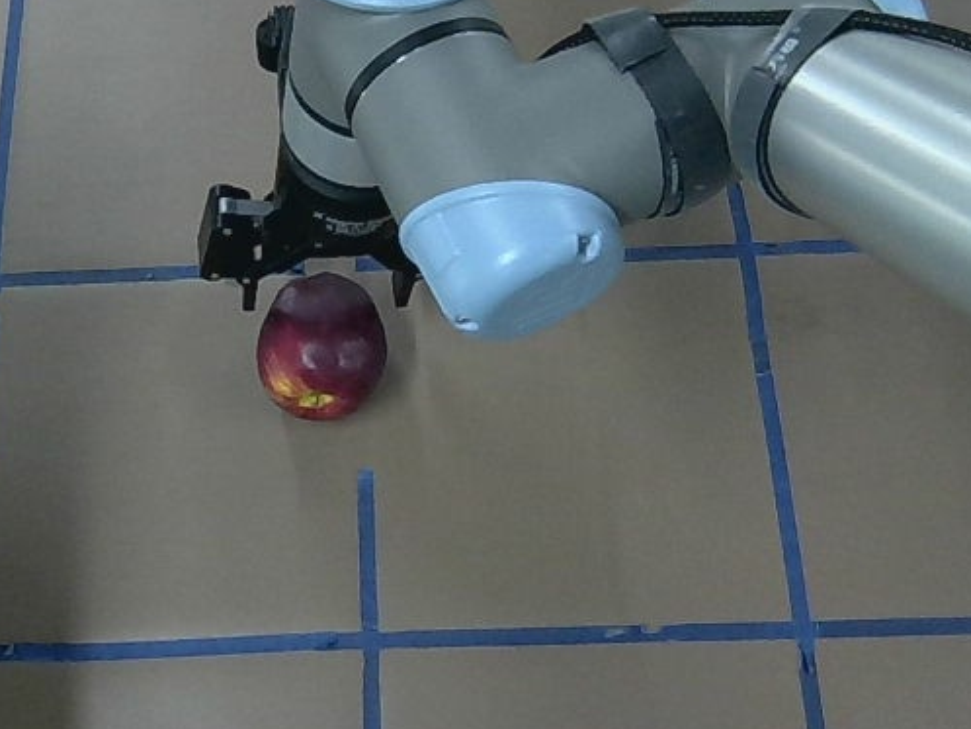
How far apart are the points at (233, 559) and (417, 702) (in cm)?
13.4
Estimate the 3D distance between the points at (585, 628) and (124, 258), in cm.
37.3
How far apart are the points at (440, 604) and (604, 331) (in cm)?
20.1
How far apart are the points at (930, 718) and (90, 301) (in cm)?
55.1
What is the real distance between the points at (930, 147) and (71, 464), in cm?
55.9
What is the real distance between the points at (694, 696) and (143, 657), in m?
0.314
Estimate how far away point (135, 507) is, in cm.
82.7
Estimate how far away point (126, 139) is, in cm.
93.5
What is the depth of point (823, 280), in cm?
86.3
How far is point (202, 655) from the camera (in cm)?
78.6
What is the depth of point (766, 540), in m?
0.799
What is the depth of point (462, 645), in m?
0.778
